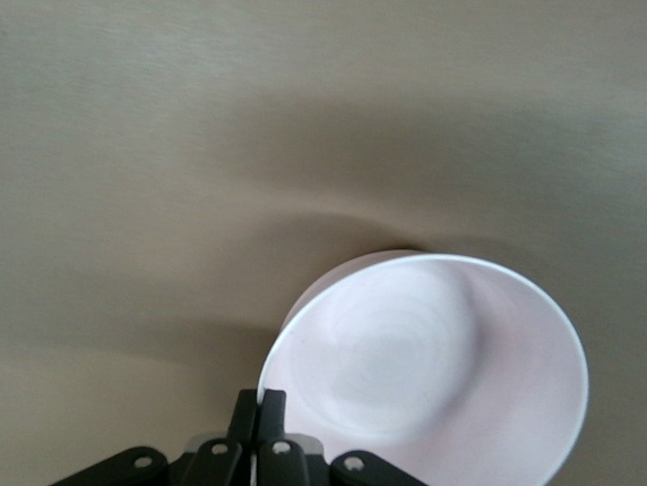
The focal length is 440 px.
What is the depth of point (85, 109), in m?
0.170
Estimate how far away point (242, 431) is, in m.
0.133
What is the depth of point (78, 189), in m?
0.180
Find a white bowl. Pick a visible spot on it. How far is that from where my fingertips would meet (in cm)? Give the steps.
Where the fingertips would meet: pixel (261, 433), depth ≈ 16.4 cm
White bowl: pixel (437, 364), depth ≈ 18.4 cm
Forward = object depth - fingertip depth = 18.4 - 16.4 = 2.0 cm
Right of the fingertips ≈ 7.3 cm
Down from the fingertips ≈ -2.2 cm
Straight-line distance = √(forward² + right² + down²) = √(2.0² + 7.3² + (-2.2)²) = 7.9 cm
